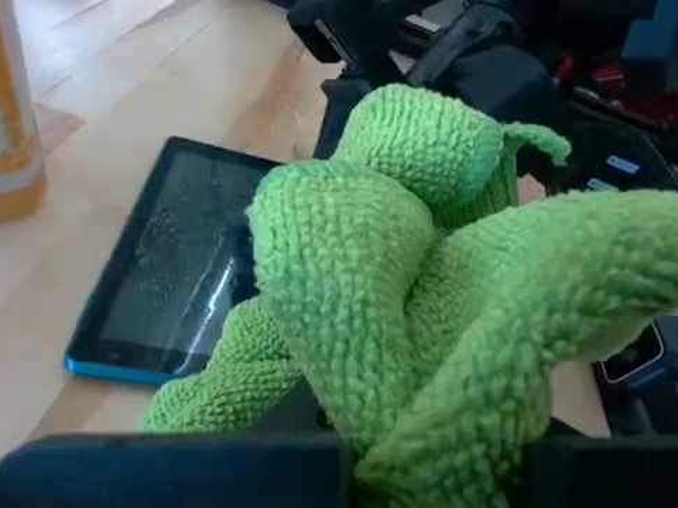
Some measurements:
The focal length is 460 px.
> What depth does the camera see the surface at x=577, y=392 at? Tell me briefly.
About 30.9 cm from the camera.
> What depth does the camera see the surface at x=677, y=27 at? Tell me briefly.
About 21.7 cm from the camera.
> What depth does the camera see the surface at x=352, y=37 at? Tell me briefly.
About 23.5 cm from the camera.
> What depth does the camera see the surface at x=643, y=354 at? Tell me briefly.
About 28.2 cm from the camera.
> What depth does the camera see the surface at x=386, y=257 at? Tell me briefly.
About 7.3 cm from the camera.
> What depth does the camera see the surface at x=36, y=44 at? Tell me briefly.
About 40.8 cm from the camera.
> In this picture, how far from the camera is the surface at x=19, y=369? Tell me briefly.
Approximately 21.7 cm.
